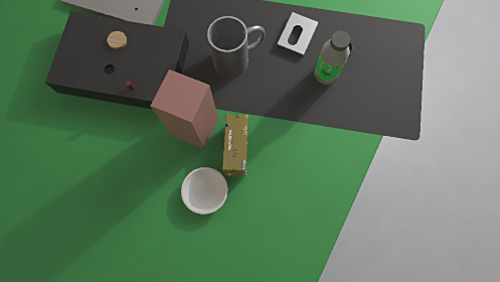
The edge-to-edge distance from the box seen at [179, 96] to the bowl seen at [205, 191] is 3.7 centimeters.
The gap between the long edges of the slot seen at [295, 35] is 2.0 centimeters.
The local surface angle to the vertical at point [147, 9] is 90°.
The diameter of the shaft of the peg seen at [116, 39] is 3.3 centimeters.
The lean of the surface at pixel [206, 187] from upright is 90°.
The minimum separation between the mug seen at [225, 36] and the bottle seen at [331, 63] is 10.6 centimeters.
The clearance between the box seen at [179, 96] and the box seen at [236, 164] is 1.9 centimeters.
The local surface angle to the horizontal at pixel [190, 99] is 0°.
